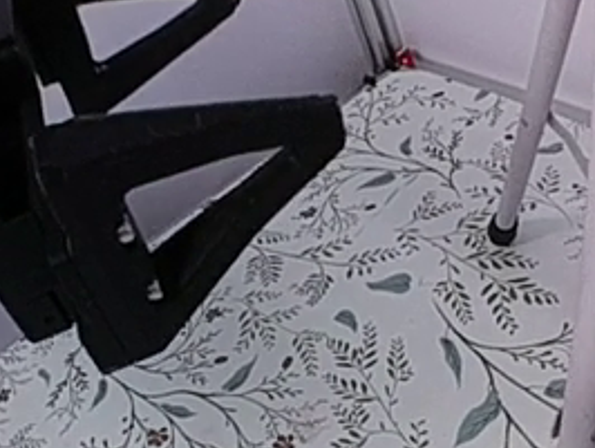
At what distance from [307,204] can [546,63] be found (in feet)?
1.051

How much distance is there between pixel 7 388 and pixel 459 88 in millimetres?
460

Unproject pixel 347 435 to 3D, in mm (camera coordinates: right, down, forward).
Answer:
(29, 121, 424)

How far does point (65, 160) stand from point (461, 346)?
1.088 feet

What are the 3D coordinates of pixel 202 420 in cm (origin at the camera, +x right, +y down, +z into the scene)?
(-6.1, 12.4, 47.1)

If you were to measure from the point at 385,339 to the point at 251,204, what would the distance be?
0.290m

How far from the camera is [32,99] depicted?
21.4cm

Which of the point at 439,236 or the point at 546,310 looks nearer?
the point at 546,310

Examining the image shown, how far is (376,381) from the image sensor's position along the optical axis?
44.7 centimetres

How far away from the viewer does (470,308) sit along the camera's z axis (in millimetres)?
465

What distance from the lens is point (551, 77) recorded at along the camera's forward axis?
31.6 centimetres

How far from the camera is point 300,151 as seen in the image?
19.4cm

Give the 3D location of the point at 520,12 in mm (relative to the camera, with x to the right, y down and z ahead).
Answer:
(184, -176, 600)

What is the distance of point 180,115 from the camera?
176 mm

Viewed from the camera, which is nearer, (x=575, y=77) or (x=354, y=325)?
(x=354, y=325)

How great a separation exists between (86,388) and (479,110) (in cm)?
38.7

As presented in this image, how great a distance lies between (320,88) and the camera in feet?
2.580

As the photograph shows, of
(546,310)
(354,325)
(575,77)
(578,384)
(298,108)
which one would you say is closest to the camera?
(298,108)

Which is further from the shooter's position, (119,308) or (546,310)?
(546,310)

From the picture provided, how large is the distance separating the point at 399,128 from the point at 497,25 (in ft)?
0.416

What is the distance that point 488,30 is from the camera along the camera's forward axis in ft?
2.127

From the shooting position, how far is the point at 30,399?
542 mm

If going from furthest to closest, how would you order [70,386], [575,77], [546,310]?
[575,77] → [70,386] → [546,310]
